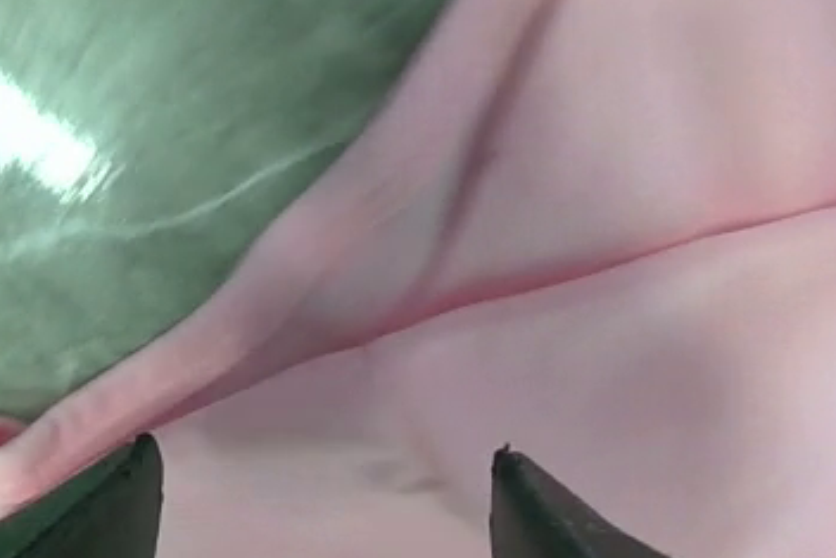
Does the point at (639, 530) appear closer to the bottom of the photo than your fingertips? Yes
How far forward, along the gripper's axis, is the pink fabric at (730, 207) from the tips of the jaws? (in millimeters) About 56 mm
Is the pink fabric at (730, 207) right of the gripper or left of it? Right
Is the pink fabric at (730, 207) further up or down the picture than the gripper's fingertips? Up
